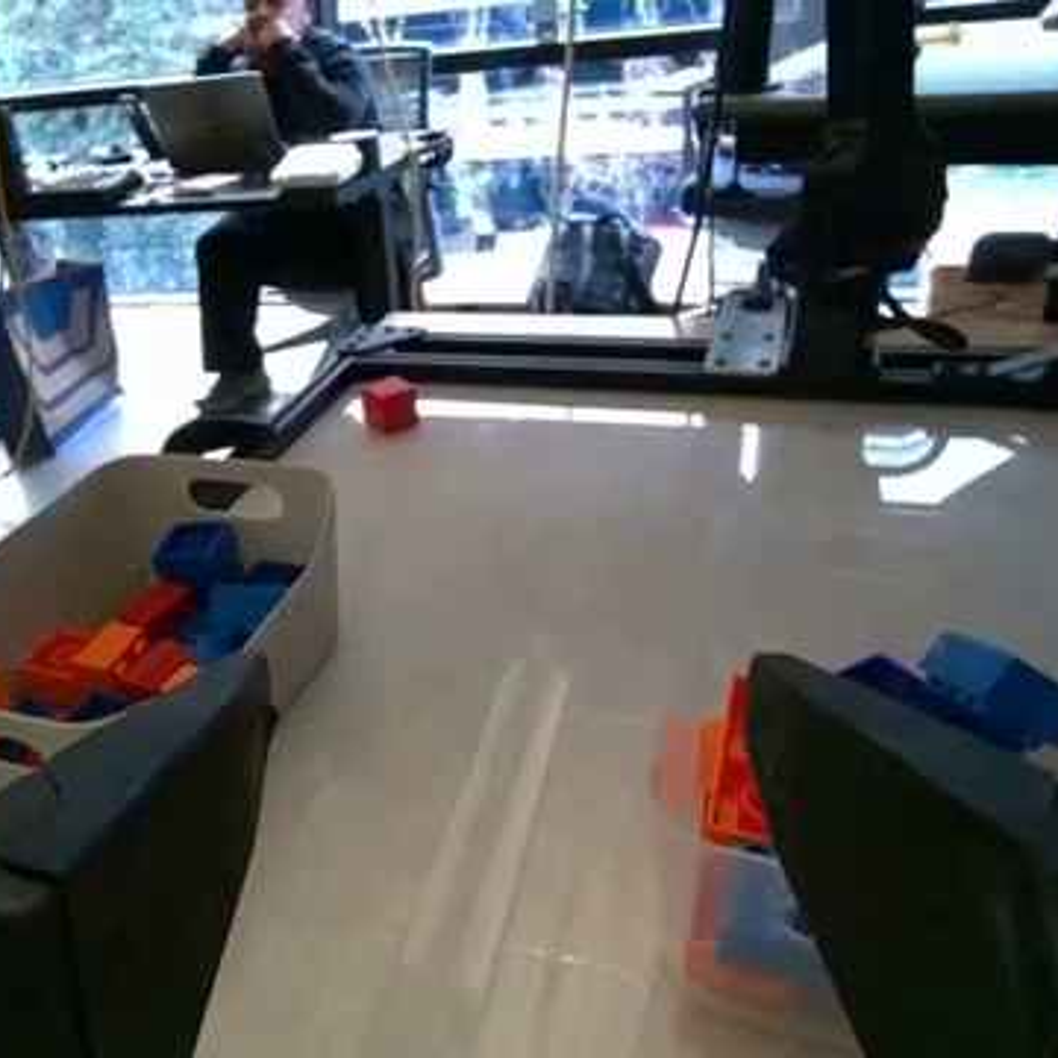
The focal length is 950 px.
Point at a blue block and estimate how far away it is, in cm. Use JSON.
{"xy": [198, 553], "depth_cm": 48.6}
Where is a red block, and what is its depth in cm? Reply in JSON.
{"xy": [389, 395], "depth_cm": 68.4}
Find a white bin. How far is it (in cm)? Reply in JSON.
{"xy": [54, 577], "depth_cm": 46.9}
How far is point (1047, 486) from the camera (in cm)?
53.7
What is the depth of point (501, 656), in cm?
46.1
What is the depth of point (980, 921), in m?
0.07
